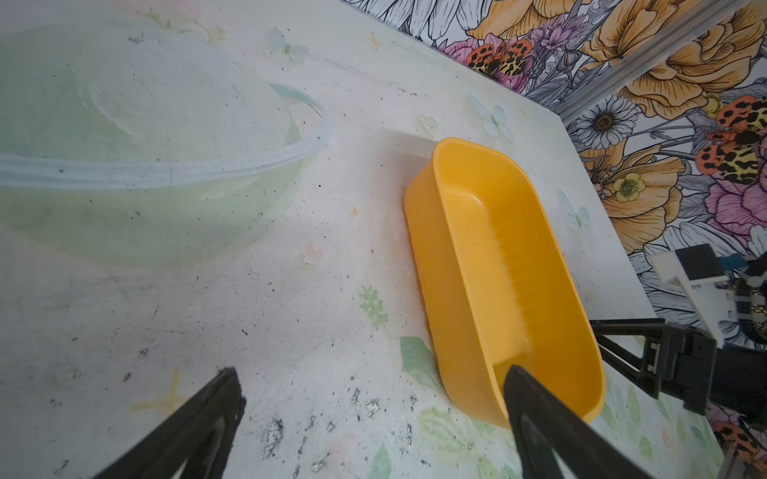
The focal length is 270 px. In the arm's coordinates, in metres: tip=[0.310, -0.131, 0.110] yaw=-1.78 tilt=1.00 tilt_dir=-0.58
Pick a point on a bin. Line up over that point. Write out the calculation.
Bin: at (497, 270)
Where the gripper would land: (300, 377)
Gap right in the image ≈ 0.230 m
Gap up in the image ≈ 0.107 m
Image right, in the arm's axes = (cos(yaw), sin(yaw)) = (cos(-1.78), sin(-1.78)) = (-0.208, -0.978)
Image up, in the arm's axes = (-sin(yaw), cos(yaw)) = (0.978, -0.208)
Move = gap right × image right + gap up × image up = 0.230 × (-0.208, -0.978) + 0.107 × (0.978, -0.208) = (0.057, -0.247) m
New position = tip + move = (0.310, -0.131) + (0.057, -0.247) = (0.367, -0.378) m
Length of the move = √(0.057² + (-0.247)²) = 0.253 m
Already lined up (within 0.02 m)? 0.253 ≥ 0.02, so no
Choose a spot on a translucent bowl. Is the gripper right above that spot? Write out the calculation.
Translucent bowl: at (166, 172)
Where the gripper would land: (300, 377)
Gap right in the image ≈ -0.106 m
Gap up in the image ≈ 0.119 m
Image right, in the arm's axes = (cos(yaw), sin(yaw)) = (cos(-1.78), sin(-1.78)) = (-0.208, -0.978)
Image up, in the arm's axes = (-sin(yaw), cos(yaw)) = (0.978, -0.208)
Move = gap right × image right + gap up × image up = -0.106 × (-0.208, -0.978) + 0.119 × (0.978, -0.208) = (0.138, 0.079) m
New position = tip + move = (0.310, -0.131) + (0.138, 0.079) = (0.448, -0.052) m
Length of the move = √(0.138² + 0.079²) = 0.159 m
Lined up (within 0.02 m)? 0.159 ≥ 0.02, so no
